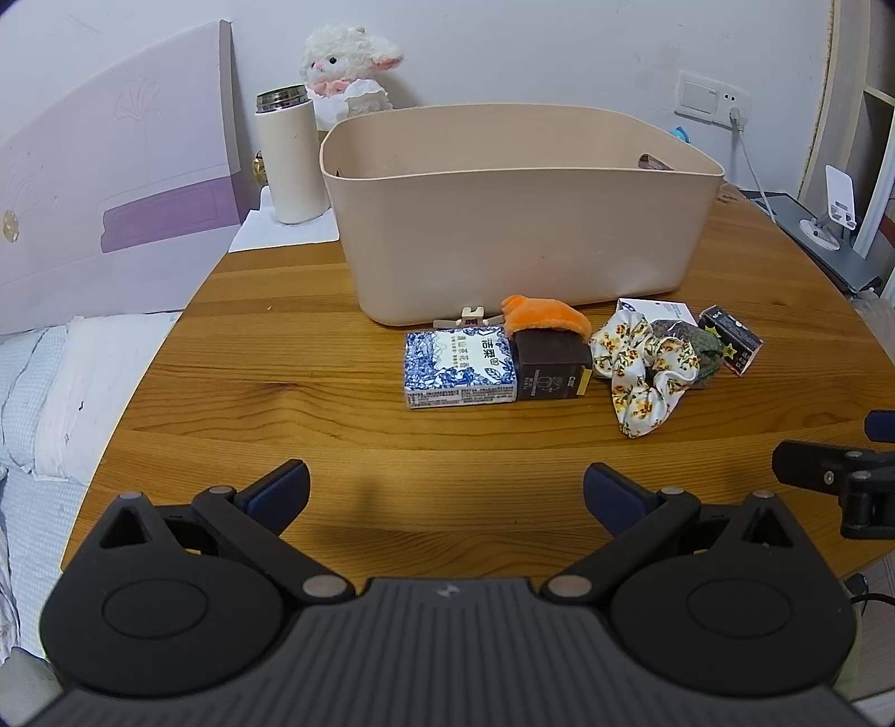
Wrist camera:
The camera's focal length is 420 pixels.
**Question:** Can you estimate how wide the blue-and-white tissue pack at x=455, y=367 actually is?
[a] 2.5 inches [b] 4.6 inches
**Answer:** a

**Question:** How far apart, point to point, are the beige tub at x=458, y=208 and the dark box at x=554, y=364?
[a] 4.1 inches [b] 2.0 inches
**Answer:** a

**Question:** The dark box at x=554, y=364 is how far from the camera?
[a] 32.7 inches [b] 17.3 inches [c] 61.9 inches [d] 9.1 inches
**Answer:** d

